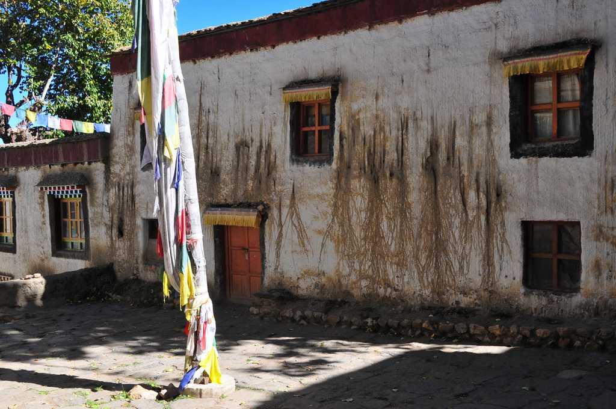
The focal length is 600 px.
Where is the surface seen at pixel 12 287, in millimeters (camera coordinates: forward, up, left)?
(10602, -1481, 5256)

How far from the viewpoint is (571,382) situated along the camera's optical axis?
5625mm

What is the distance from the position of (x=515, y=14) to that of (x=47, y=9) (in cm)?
1590

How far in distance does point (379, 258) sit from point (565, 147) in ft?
9.63

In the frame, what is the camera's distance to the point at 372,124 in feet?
28.5

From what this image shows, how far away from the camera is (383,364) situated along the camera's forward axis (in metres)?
6.59

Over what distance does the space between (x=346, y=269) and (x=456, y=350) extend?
2.46 meters

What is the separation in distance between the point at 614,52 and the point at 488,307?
3.40 m

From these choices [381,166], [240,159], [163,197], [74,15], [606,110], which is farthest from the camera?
[74,15]

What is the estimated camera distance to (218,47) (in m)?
10.5

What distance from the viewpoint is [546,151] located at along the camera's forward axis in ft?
23.8

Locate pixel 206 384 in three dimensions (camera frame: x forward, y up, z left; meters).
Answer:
(5.62, -1.70, 0.95)

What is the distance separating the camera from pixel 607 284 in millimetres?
6895

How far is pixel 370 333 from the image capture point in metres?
8.12

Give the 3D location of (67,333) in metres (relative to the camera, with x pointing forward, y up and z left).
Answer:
(8.88, -1.92, 3.58)

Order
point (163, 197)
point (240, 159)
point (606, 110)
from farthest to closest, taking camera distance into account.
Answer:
point (240, 159), point (606, 110), point (163, 197)

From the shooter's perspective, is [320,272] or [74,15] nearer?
[320,272]

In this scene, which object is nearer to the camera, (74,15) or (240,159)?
(240,159)

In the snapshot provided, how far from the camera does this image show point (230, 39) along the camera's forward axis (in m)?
10.3

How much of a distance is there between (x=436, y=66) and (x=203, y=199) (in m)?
4.82

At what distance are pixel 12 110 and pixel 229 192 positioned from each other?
18.5 ft

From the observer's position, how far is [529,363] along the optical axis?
6.27 metres
